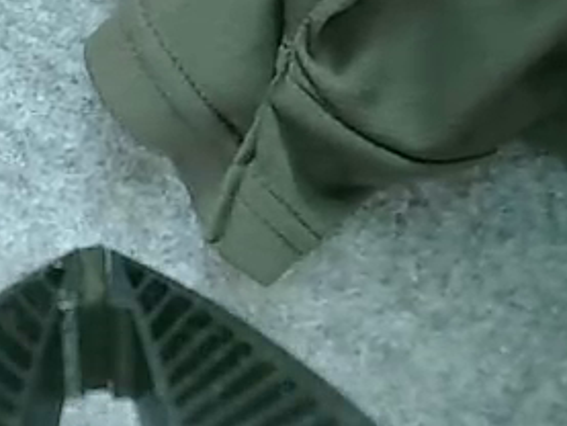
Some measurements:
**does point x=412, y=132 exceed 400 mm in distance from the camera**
no

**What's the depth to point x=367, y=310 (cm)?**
23.5

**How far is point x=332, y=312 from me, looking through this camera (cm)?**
23.4

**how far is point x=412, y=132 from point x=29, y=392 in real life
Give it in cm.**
11.6

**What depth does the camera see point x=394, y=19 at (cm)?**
19.4

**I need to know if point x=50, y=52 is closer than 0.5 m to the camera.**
yes

